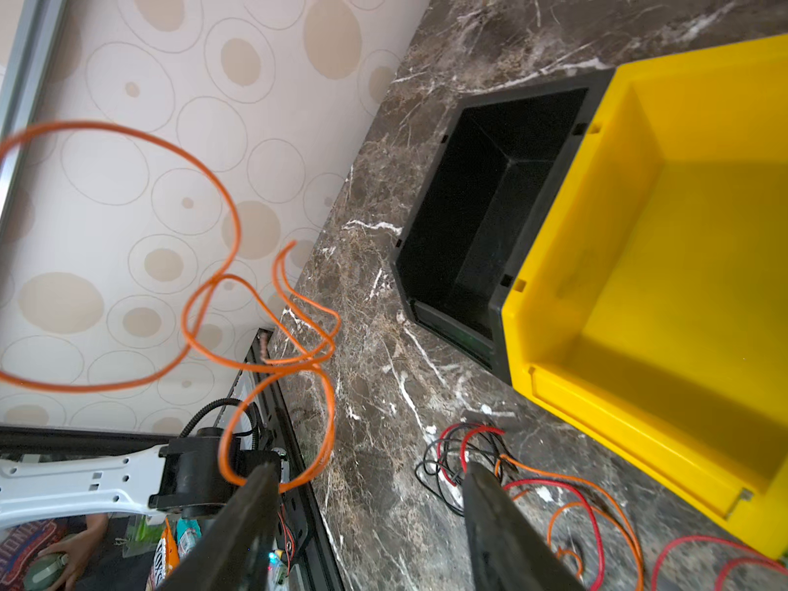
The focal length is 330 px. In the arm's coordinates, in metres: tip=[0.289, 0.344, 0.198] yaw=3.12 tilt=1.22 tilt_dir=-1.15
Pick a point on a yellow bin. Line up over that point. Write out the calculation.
Yellow bin: at (673, 309)
Where the gripper would land: (602, 491)
Gap right in the picture ≈ 0.068 m
Gap up in the picture ≈ 0.084 m
Picture right, in the arm's axes = (cos(yaw), sin(yaw)) = (cos(3.12), sin(3.12)) = (-1.000, 0.022)
Picture up, in the arm's axes = (-sin(yaw), cos(yaw)) = (-0.022, -1.000)
Move = gap right · picture right + gap up · picture up = 0.068 · (-1.000, 0.022) + 0.084 · (-0.022, -1.000) = (-0.070, -0.083) m
Goal = tip + move = (0.289, 0.344) + (-0.070, -0.083) = (0.219, 0.261) m
Distance to move = √((-0.070)² + (-0.083)²) = 0.109 m
Already lined up (within 0.02 m)? 0.109 ≥ 0.02, so no
